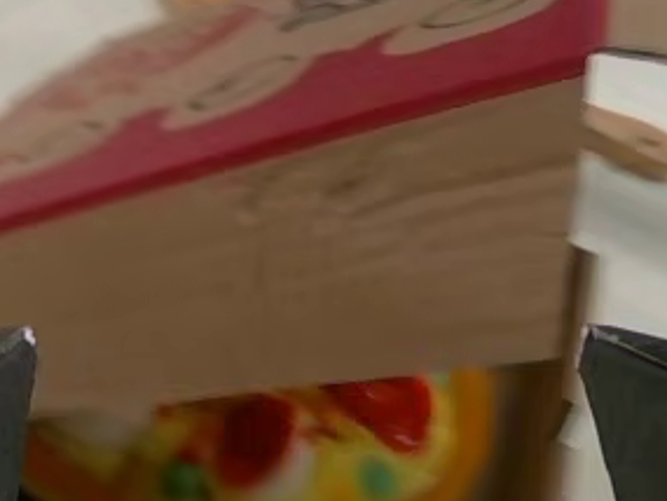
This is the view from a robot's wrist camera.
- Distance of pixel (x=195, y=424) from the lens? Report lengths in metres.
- 0.238 m
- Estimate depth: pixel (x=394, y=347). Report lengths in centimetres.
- 14.7 cm
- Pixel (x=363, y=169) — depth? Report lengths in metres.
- 0.139 m
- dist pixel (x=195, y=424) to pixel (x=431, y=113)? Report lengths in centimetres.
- 13.3 cm
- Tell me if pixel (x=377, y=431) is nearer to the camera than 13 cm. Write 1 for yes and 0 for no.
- 0
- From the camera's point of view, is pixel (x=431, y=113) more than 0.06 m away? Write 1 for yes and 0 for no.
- 1
